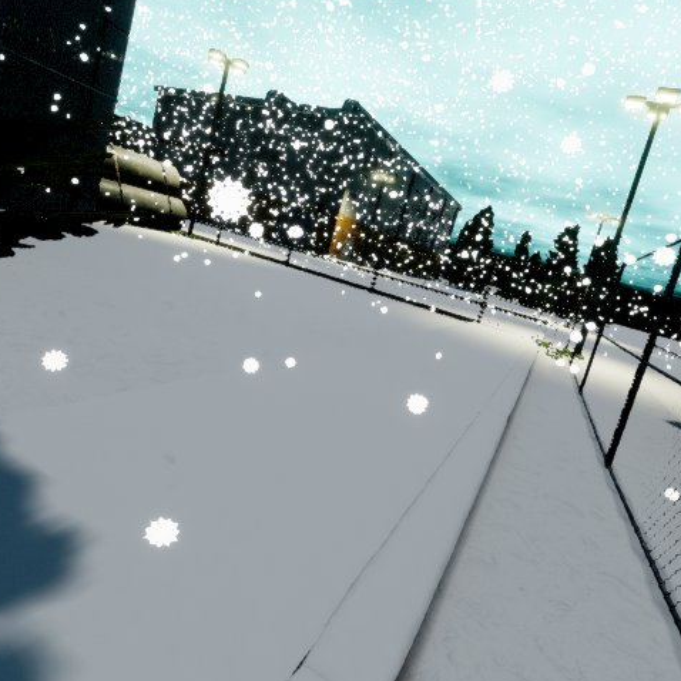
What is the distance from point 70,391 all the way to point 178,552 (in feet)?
7.71

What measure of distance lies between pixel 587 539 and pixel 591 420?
15.1 ft

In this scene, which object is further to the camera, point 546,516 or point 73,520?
point 546,516

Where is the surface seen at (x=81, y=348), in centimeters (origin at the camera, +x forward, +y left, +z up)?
(507, 285, -7)

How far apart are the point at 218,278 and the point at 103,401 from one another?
9.83 metres

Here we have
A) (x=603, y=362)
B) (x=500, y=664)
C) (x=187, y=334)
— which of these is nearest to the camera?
(x=500, y=664)

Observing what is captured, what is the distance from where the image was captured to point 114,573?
2160 millimetres

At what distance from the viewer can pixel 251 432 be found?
12.7 ft

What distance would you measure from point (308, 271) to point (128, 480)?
73.0 feet

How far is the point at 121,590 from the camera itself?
6.84 ft

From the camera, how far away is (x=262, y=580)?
236 cm

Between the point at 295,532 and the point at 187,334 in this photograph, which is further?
the point at 187,334

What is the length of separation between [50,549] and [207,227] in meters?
51.3

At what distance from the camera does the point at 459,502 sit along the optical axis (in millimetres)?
3584

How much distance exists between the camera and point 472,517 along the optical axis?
3.79 metres

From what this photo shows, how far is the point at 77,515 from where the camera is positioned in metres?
2.43

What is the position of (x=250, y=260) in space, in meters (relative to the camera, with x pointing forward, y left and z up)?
(21.98, 4.42, 3.99)

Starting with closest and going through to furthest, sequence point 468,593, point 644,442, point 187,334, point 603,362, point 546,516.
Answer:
point 468,593
point 546,516
point 187,334
point 644,442
point 603,362

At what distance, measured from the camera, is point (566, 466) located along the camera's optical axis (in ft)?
18.3

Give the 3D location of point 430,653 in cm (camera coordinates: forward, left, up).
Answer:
(241, -45, -154)

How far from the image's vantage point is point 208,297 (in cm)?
997

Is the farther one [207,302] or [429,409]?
[207,302]

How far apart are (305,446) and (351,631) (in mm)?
1788
